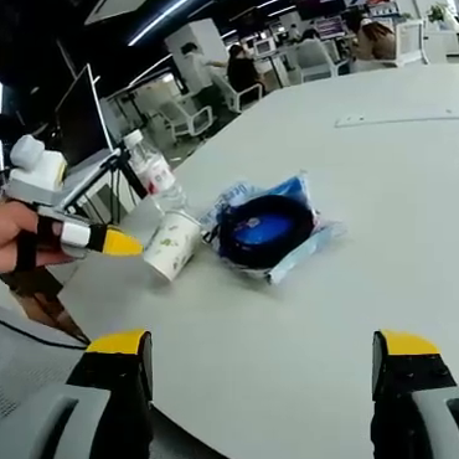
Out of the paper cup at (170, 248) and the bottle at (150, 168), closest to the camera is the paper cup.
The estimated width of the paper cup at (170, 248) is 5.5cm.
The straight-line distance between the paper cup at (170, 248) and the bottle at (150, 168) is 17.0cm.
